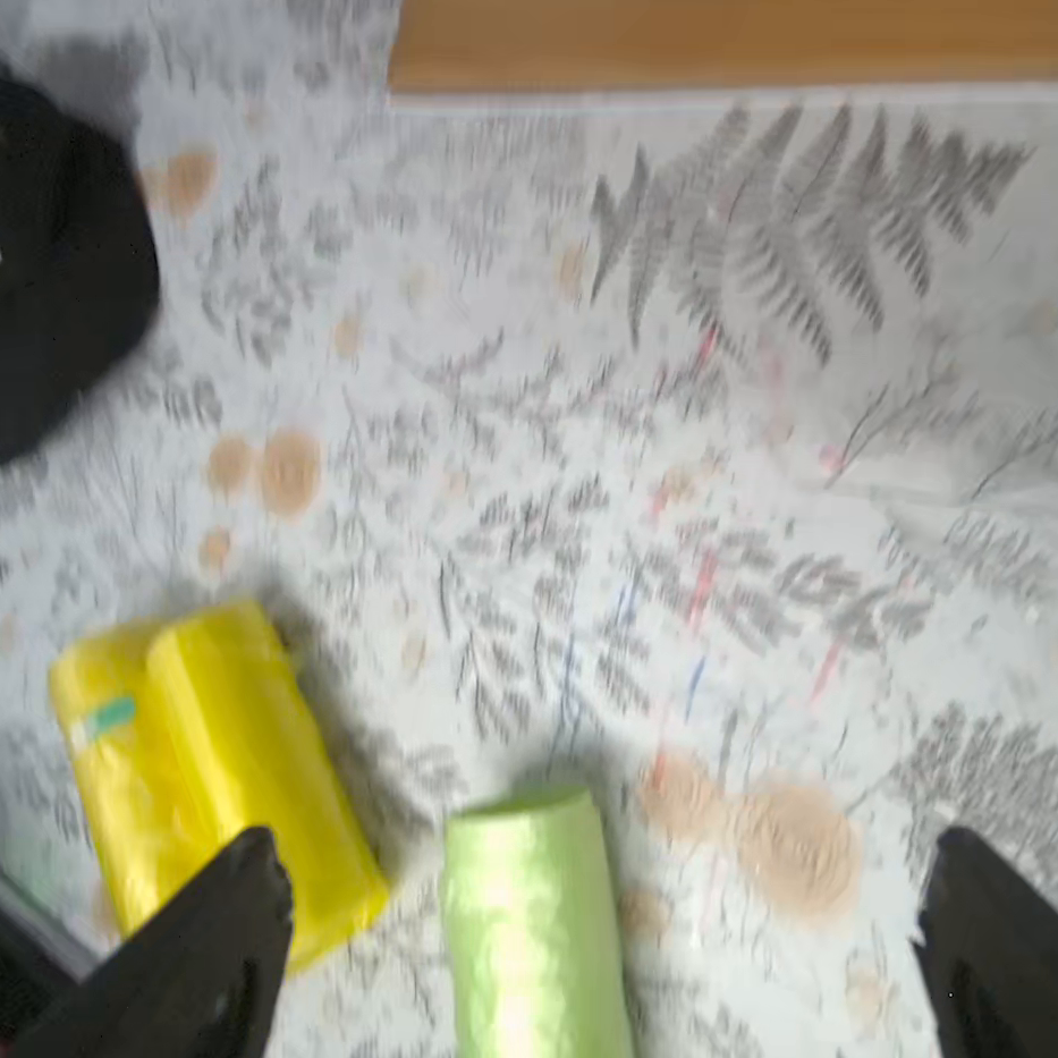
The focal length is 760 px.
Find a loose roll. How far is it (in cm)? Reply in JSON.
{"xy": [540, 955], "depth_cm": 23.1}
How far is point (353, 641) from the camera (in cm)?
32.9
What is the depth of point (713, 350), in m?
0.281
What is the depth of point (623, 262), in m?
0.302
